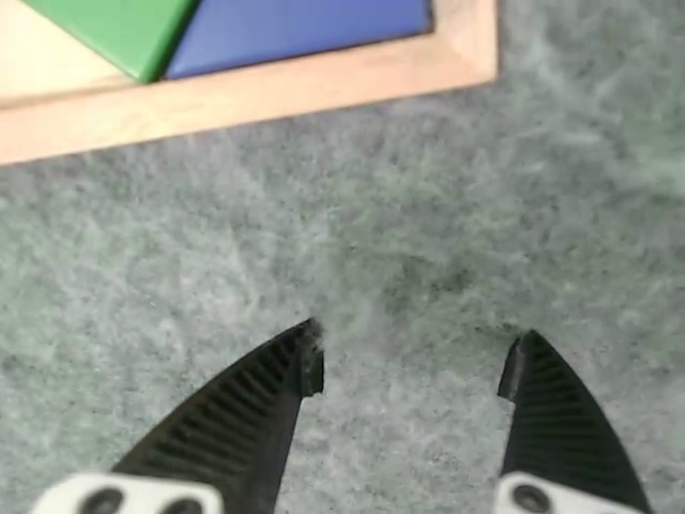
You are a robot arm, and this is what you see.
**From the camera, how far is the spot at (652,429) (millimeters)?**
135 mm

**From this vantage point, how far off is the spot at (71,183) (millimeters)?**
109 mm

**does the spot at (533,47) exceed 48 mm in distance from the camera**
Yes

